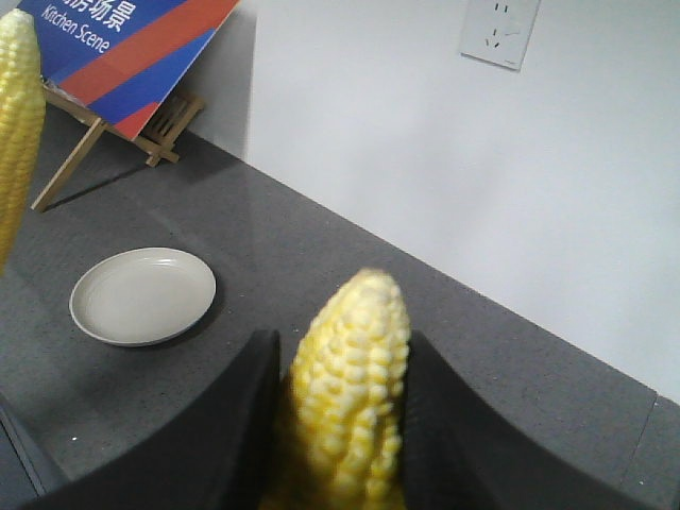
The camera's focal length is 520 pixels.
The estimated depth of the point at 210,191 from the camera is 0.987 m.
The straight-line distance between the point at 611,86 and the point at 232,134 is 0.723 m.
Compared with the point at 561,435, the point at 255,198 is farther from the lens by 0.357 m.
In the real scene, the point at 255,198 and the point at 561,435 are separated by 0.632 m, point to point.
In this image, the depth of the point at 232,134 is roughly 1.088 m.
